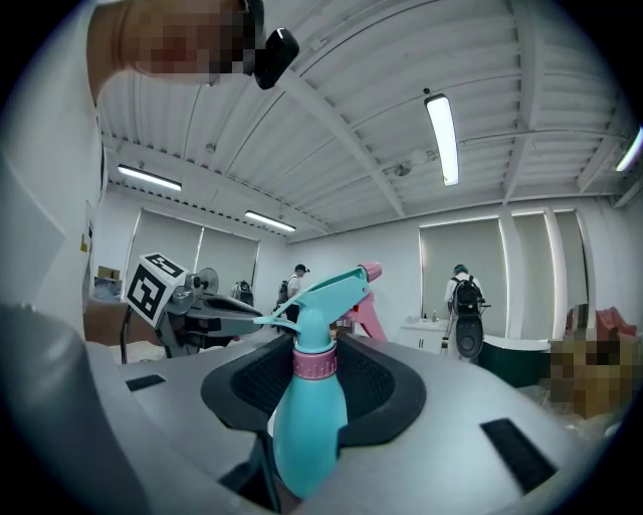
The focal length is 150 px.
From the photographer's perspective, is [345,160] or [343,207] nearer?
[345,160]

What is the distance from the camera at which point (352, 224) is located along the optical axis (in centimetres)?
337.0

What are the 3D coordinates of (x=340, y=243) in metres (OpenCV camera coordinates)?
(0.467, -0.310, 3.720)

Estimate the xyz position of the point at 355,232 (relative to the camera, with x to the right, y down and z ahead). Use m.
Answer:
(0.802, -0.558, 3.512)

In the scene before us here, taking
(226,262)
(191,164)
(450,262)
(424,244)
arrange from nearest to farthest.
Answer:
(191,164) → (450,262) → (424,244) → (226,262)

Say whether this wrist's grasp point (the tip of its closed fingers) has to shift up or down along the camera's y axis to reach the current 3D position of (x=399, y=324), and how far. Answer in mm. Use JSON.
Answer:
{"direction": "down", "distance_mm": 1223}

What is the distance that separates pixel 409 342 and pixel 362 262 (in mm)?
1842

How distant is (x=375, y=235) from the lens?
3187 millimetres

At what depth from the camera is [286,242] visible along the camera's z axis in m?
4.954

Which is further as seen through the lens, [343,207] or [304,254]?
[304,254]

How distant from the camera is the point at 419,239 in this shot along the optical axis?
8.532ft

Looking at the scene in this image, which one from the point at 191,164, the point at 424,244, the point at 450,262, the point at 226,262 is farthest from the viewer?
the point at 226,262

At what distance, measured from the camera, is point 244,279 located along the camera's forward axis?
4025 millimetres

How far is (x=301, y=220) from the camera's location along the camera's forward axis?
318.6 cm

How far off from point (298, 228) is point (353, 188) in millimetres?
2282

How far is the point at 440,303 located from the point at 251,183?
3827 millimetres

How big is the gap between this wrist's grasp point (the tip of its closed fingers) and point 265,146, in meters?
2.108

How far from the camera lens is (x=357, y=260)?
3.350 metres

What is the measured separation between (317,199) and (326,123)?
1630 millimetres

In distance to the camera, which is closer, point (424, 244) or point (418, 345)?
point (418, 345)

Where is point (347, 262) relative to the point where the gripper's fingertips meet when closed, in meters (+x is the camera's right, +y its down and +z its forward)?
(0.611, 0.078, 3.394)

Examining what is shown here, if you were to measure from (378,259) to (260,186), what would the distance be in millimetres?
2645

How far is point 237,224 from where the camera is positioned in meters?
3.846

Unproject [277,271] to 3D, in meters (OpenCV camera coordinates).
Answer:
(-1.370, 0.462, 4.663)

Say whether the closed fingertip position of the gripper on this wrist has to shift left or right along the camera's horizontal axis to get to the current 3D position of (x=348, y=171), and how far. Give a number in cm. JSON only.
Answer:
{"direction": "right", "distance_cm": 38.4}

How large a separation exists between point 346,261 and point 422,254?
164.9cm

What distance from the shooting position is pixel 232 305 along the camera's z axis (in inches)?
8.09
